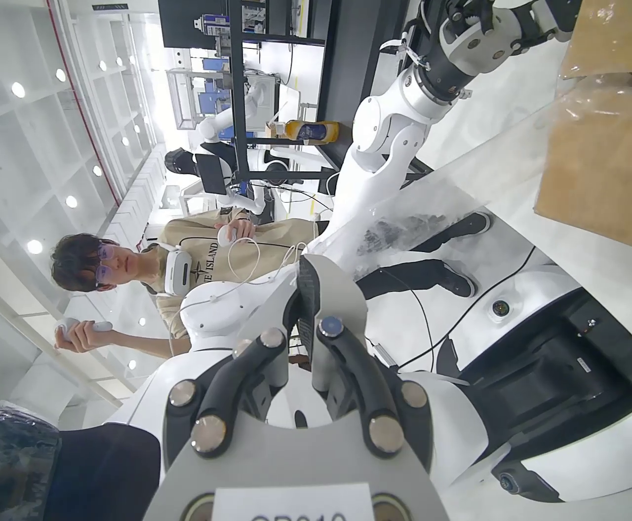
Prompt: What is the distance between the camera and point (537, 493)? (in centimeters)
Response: roughly 59.8 centimeters

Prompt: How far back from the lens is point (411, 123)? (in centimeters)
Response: roughly 31.4 centimeters

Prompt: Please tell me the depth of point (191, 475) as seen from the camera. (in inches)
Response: roughly 2.0 inches

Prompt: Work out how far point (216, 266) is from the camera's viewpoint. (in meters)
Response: roughly 0.844 meters

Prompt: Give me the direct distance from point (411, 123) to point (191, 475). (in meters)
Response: roughly 0.392 meters

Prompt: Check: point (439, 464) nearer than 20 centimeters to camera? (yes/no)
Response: no

